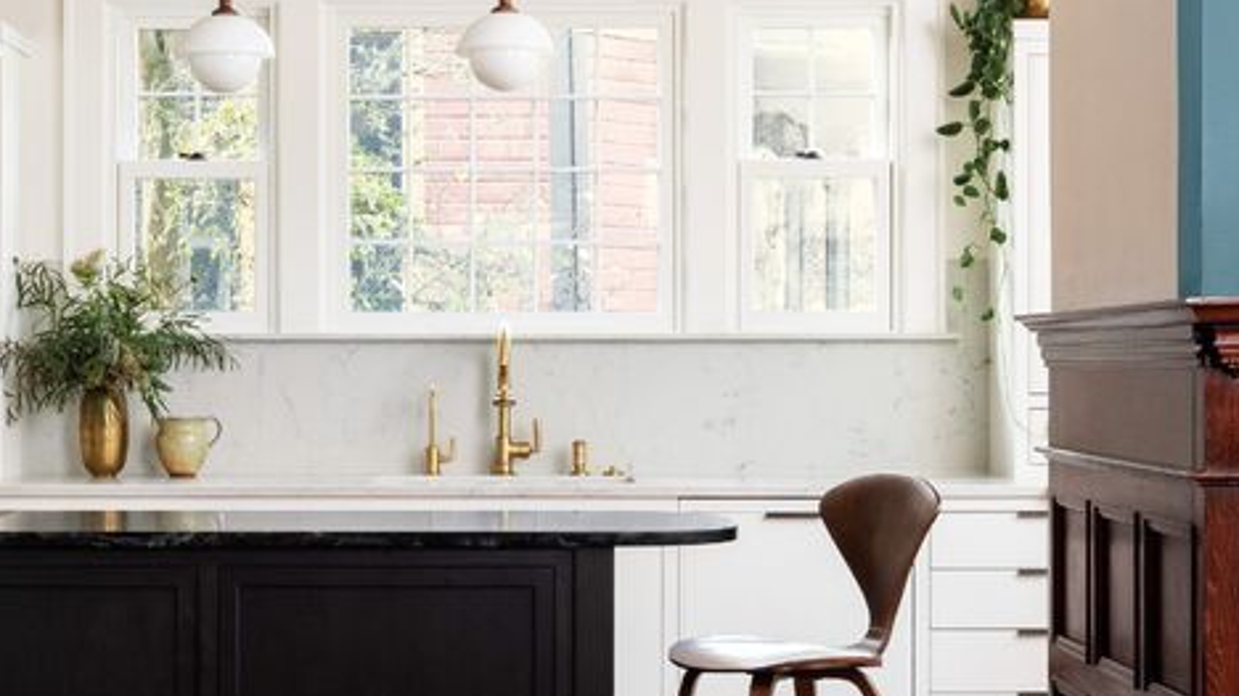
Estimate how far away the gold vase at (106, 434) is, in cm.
800.8
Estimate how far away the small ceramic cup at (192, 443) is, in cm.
798.8
